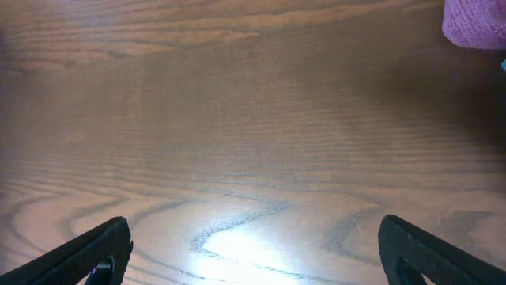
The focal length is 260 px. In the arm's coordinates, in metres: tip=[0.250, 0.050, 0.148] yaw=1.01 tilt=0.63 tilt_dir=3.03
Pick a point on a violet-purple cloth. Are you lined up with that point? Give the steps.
Violet-purple cloth: pixel (475, 17)
Where the gripper would land if lowered straight down: (301, 199)
Gap right in the image ≈ 0.139 m
Gap up in the image ≈ 0.145 m
Image right, in the arm's axes = (cos(yaw), sin(yaw)) = (cos(1.01), sin(1.01)) = (0.532, 0.847)
Image up, in the arm's axes = (-sin(yaw), cos(yaw)) = (-0.847, 0.532)
Move = gap right × image right + gap up × image up = 0.139 × (0.532, 0.847) + 0.145 × (-0.847, 0.532) = (-0.049, 0.195) m
Target = tip + move = (0.250, 0.050) + (-0.049, 0.195) = (0.201, 0.245) m
Distance to move = √((-0.049)² + 0.195²) = 0.201 m
Lined up (within 0.02 m)? 0.201 ≥ 0.02, so no
